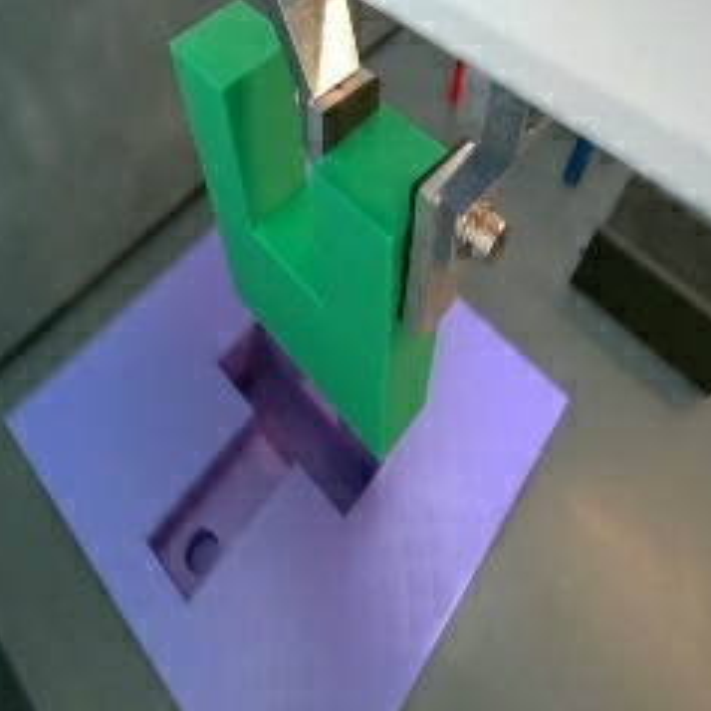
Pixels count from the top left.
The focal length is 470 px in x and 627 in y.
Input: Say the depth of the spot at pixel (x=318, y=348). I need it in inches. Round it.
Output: 7 inches.
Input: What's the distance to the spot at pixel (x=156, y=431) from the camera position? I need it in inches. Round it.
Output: 10 inches.
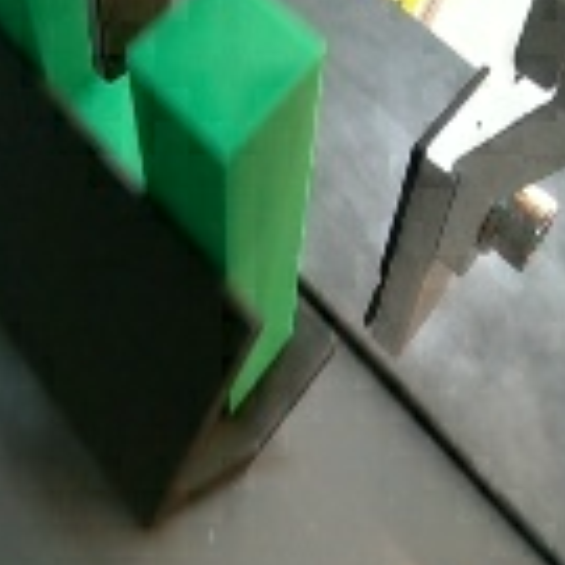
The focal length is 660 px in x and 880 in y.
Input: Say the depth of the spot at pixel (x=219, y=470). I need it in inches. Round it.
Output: 7 inches.
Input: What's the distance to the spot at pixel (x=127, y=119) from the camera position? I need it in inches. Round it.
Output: 7 inches.
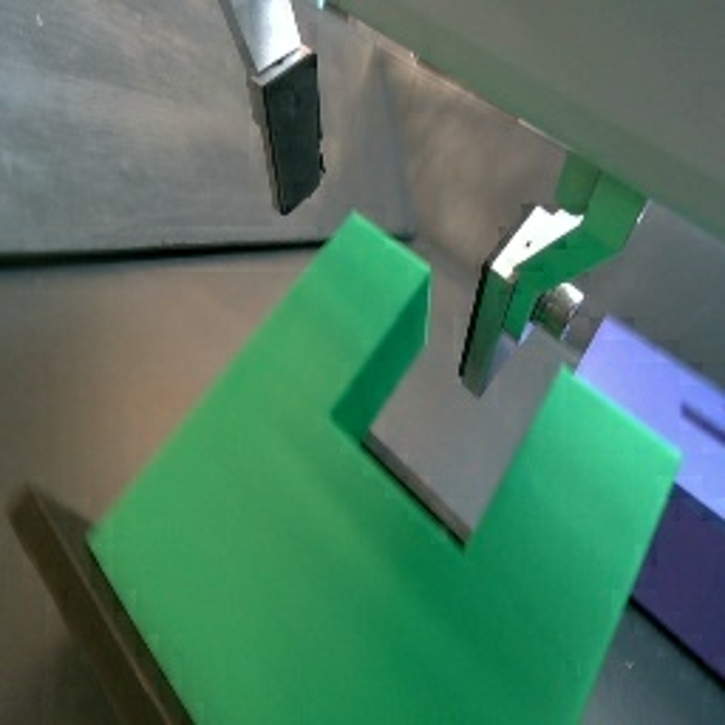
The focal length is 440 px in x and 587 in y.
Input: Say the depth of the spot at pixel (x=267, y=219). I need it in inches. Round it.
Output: 14 inches.
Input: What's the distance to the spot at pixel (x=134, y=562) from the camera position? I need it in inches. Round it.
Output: 4 inches.
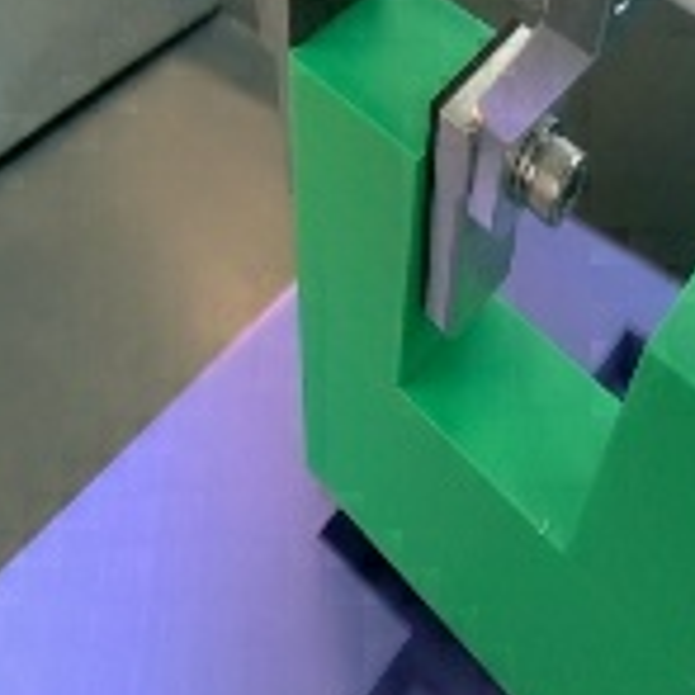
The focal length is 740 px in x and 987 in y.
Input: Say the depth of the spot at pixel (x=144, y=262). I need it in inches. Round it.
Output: 14 inches.
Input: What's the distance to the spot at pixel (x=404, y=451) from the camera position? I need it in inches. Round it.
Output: 6 inches.
